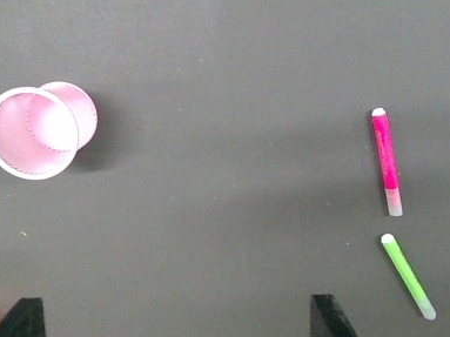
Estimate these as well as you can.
Answer true or false: in the wrist camera view, the gripper is to the left of the pink cup.
False
To push the pink cup away from the gripper, which side of it should your hand go on, right or left, as seen from the camera?
Right
